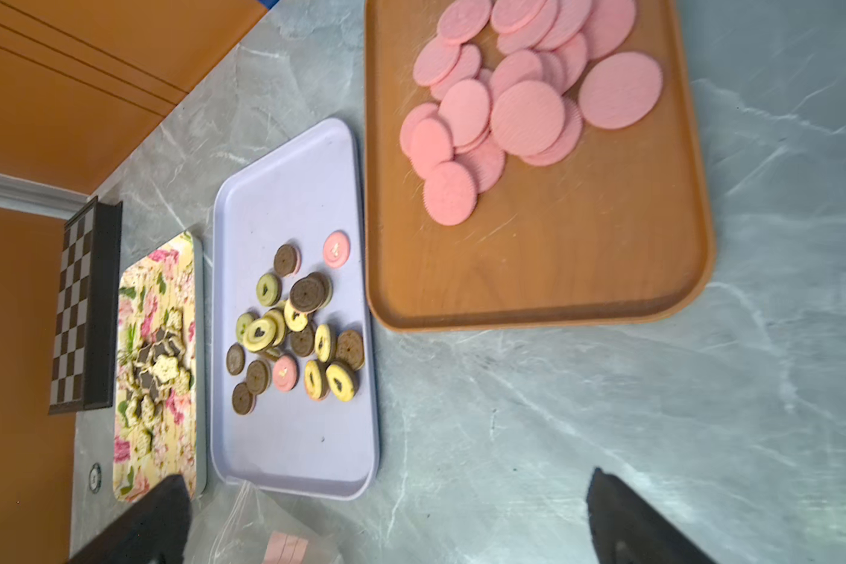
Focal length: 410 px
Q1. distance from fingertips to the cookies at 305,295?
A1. 27.4 cm

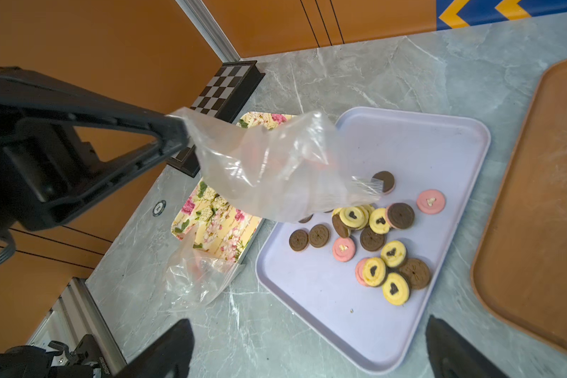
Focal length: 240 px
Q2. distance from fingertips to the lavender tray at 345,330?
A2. 20.3 cm

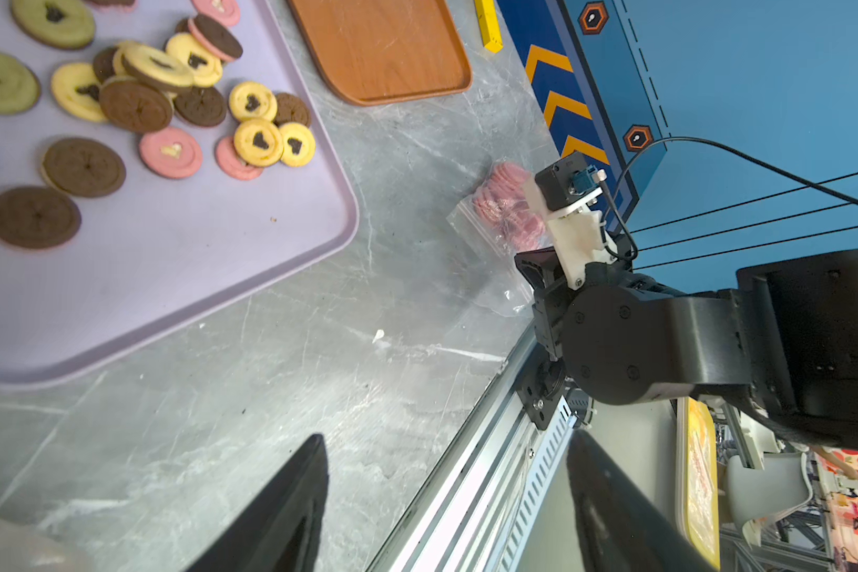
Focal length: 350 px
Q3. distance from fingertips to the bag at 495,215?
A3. 31.2 cm

